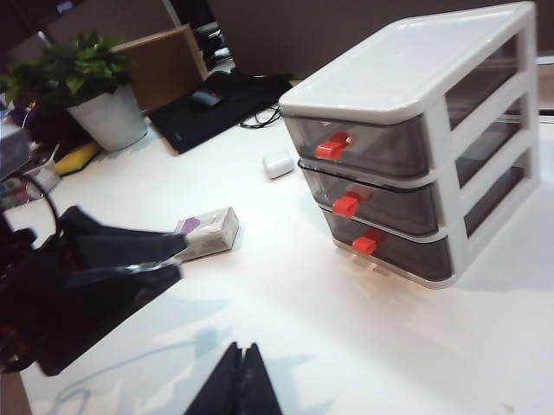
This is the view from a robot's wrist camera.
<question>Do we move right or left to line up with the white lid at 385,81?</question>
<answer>Right, I think.</answer>
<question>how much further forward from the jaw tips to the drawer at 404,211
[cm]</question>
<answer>About 18.7 cm along the axis.</answer>
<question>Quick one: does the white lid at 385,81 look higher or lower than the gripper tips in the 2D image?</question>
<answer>In the 2D image, the white lid at 385,81 appears higher than the gripper tips.</answer>
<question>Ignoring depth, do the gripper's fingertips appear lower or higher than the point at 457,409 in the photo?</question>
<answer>The gripper's fingertips are higher in the photo.</answer>
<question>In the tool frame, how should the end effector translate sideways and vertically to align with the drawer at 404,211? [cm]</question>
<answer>It's 9.6 cm right and 7.4 cm down in the gripper's frame.</answer>
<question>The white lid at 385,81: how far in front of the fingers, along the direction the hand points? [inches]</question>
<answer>Close to 8.7 in.</answer>
